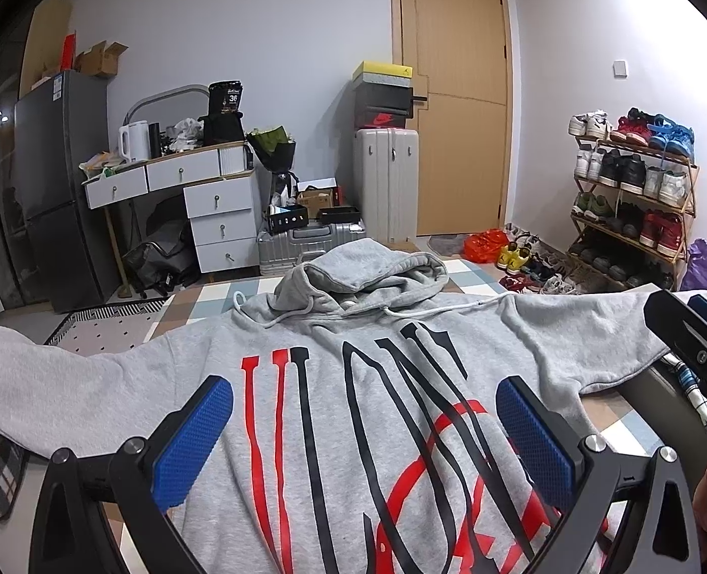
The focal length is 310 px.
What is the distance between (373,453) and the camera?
0.245 m

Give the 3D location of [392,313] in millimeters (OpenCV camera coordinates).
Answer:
(53, 36, 417)

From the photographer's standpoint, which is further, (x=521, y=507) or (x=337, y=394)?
(x=337, y=394)

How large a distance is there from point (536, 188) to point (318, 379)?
6.269 ft

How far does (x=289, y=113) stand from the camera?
1.455 metres

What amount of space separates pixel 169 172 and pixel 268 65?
0.789 metres

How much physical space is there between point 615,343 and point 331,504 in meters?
0.396

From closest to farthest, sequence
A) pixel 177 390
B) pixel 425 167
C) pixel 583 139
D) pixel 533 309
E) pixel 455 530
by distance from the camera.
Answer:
pixel 455 530, pixel 177 390, pixel 533 309, pixel 583 139, pixel 425 167

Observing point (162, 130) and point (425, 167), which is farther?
point (425, 167)

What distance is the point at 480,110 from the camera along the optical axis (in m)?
1.607

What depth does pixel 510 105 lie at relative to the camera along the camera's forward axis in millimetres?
1581

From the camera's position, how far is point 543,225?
1.628m

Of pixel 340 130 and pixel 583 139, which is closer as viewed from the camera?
pixel 583 139

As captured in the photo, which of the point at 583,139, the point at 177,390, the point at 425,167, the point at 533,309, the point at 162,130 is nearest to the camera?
the point at 177,390

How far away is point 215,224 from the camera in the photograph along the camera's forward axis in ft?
4.147

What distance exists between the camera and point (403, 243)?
4.699 feet

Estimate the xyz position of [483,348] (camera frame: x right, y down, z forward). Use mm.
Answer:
(164, 78, 362)

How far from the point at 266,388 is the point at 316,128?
155.5 cm

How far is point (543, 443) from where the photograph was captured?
7.0cm

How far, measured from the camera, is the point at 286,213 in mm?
1118

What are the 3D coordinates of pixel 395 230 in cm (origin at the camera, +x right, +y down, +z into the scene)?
(19.7, -26.6, 143.0)

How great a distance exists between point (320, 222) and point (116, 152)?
3.554 ft

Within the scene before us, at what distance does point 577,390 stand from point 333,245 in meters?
1.017
